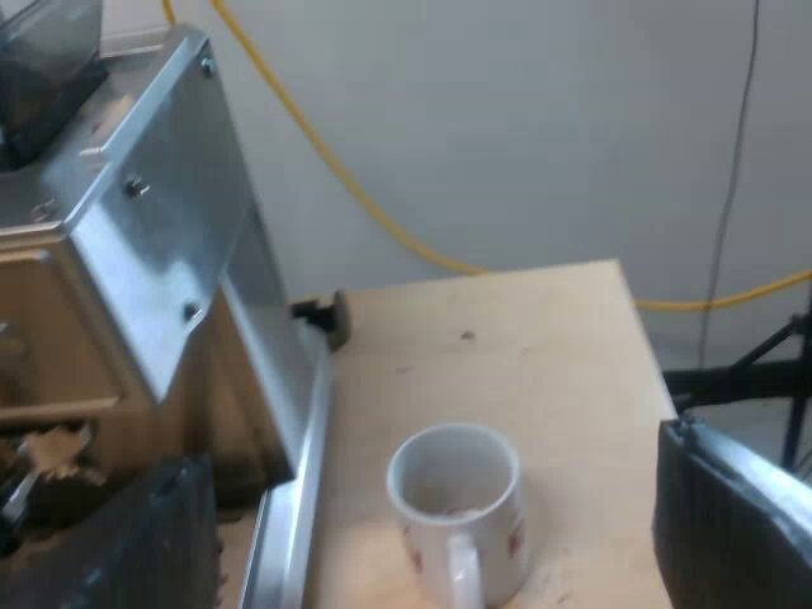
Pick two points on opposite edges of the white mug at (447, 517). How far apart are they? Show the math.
Physical size ≈ 7.8 cm
Opposite edges: (401, 523), (525, 509)
Size in the image = √((525 - 401)² + (523 - 509)²) = 125 px
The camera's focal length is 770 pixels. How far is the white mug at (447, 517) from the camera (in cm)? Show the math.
Distance = focal length × physical size / size in the image = 770 × 7.8 / 125 = 48.0 cm
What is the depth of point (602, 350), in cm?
69.1
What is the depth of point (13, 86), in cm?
33.8
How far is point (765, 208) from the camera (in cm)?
133.1
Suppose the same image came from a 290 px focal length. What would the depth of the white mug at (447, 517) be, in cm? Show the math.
Distance = focal length × physical size / size in the image = 290 × 7.8 / 125 = 18.1 cm
